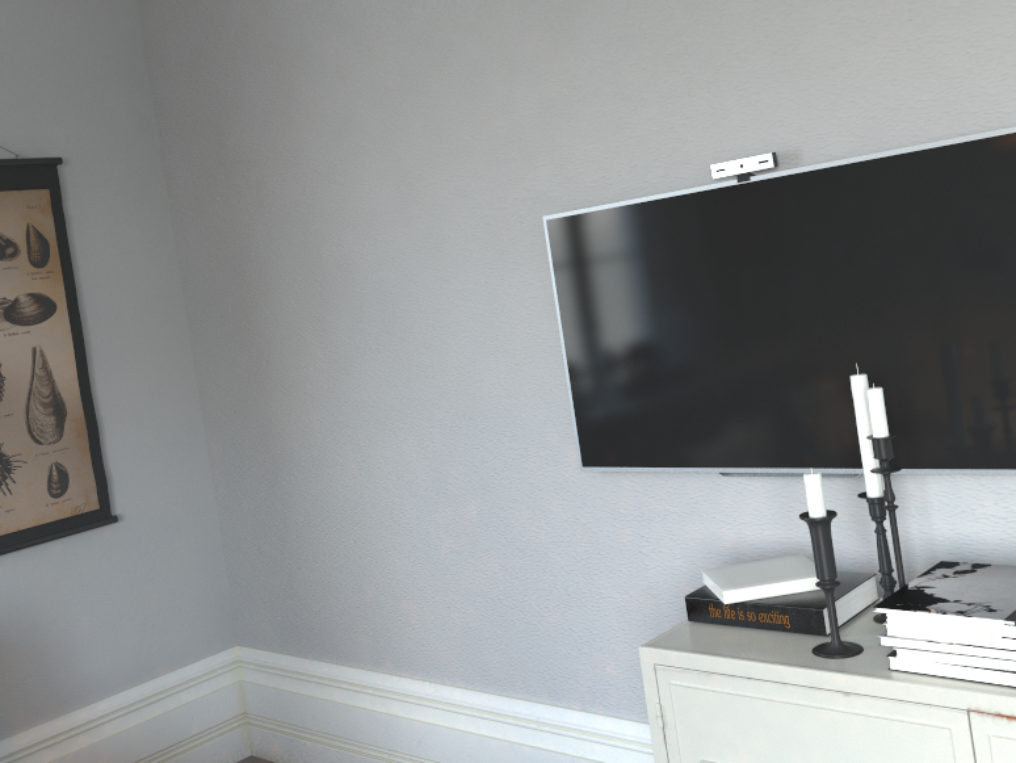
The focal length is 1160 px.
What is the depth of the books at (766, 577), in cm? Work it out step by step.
Edge pixels: (706, 586), (815, 568)
True span ≈ 20.8 cm
Apparent span = √((815 − 706)² + (586 − 568)²) = 110 px
Depth = focal length × true span / apparent span = 1160 × 20.8 / 110 = 219.3 cm
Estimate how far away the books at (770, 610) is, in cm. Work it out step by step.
Edge pixels: (687, 617), (880, 597)
True span ≈ 36.1 cm
Apparent span = √((880 − 687)² + (617 − 597)²) = 194 px
Depth = focal length × true span / apparent span = 1160 × 36.1 / 194 = 215.9 cm
